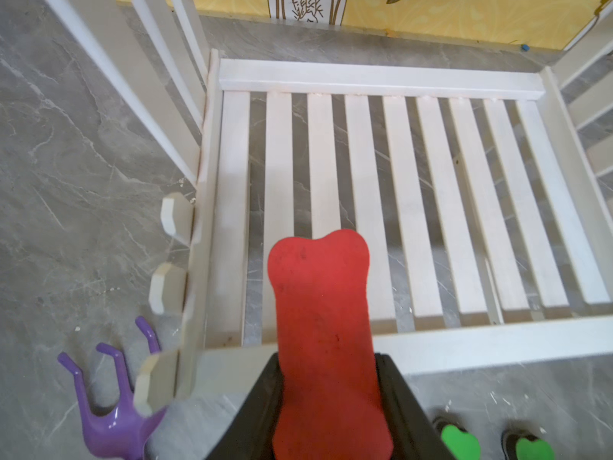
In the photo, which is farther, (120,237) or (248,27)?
(248,27)

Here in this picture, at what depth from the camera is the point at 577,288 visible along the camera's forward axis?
17.6cm

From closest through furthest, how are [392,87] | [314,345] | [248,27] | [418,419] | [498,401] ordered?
1. [418,419]
2. [314,345]
3. [392,87]
4. [498,401]
5. [248,27]

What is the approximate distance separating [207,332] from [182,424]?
164 mm

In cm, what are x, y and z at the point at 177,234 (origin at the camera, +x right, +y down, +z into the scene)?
(-6.4, 0.2, 13.6)

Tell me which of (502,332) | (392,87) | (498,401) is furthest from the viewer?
(498,401)

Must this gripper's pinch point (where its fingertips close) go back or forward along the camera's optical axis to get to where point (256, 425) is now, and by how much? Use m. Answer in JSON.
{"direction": "back", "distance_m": 0.031}

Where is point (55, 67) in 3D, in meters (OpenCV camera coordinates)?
(-0.329, -0.201, 0.360)

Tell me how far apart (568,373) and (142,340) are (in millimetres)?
466

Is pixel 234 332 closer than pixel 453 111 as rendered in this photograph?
Yes

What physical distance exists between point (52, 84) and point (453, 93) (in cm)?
47.9

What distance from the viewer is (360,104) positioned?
20.5 cm

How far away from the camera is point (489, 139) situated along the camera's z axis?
209mm

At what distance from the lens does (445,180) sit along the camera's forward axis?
0.187m

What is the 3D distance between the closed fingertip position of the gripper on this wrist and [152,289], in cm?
8.3

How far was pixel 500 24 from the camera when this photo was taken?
41.5cm

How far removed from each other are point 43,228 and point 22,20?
0.300 metres

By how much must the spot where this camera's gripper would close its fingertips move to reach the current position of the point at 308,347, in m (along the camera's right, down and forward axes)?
(-0.007, -0.011, -0.009)

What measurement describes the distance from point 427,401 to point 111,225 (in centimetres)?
38.7

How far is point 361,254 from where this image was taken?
98mm

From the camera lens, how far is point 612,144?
0.164 metres

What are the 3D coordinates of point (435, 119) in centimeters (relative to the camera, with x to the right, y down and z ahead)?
(10.8, -8.7, 20.4)

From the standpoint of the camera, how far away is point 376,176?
18.6 cm

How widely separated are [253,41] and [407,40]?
256 mm

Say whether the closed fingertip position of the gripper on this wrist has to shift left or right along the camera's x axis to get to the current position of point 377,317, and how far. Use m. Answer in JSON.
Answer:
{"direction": "right", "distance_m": 0.037}

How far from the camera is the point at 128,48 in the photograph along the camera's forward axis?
99 mm

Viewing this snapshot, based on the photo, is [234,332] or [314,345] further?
[234,332]
